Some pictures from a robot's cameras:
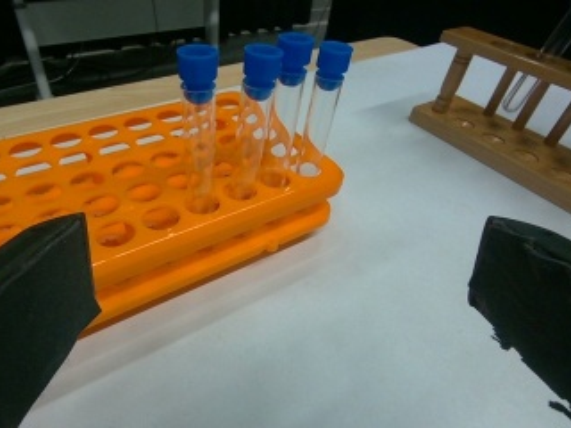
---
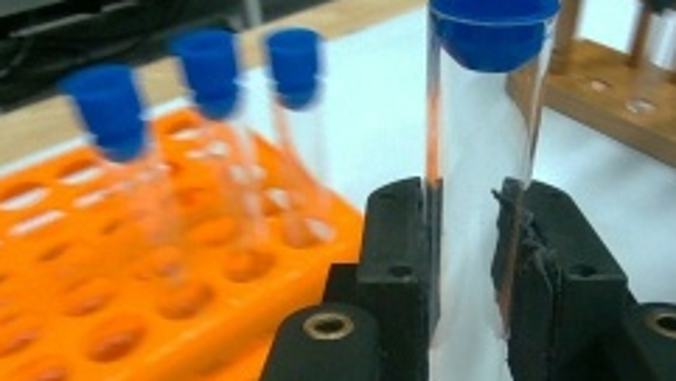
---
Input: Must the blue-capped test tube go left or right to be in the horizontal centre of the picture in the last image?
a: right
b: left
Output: a: right
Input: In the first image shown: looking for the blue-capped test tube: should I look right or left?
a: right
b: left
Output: b: left
